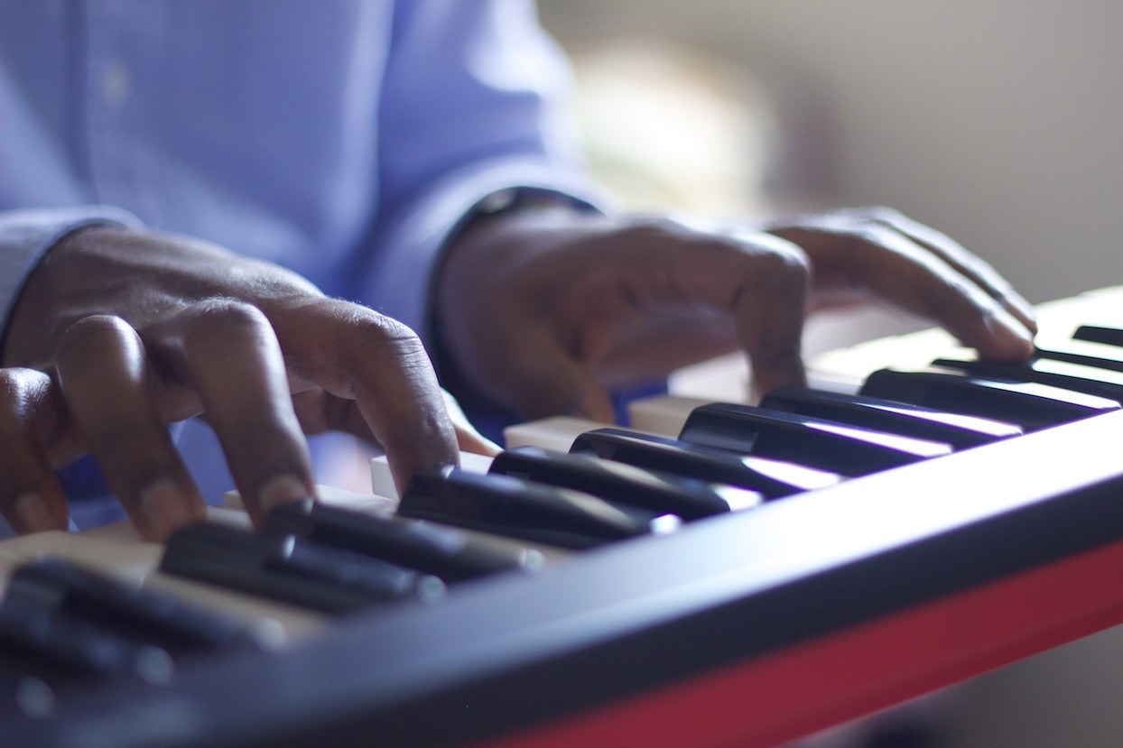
Looking at the black key seen at x=399, y=541, how wide is it?
(A) 5.1 cm
(B) 1.1 cm
(C) 10.9 cm
(D) 2.4 cm
Answer: B
How far away from the viewer does the keyboard key seen at x=290, y=568 sit?
(A) 47.2 cm
(B) 26.6 cm
Answer: A
